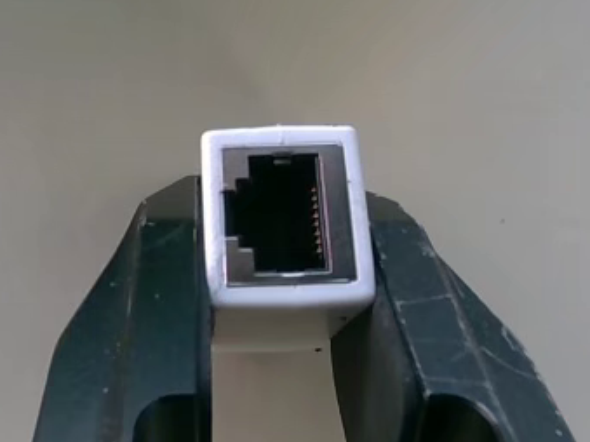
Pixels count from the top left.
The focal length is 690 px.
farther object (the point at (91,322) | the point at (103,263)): the point at (103,263)
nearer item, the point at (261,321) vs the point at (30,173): the point at (261,321)
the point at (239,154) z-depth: 0.080 meters
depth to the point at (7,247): 0.100 meters
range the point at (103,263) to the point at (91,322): 0.037 meters
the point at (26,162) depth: 0.103 meters
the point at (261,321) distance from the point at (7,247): 0.045 meters
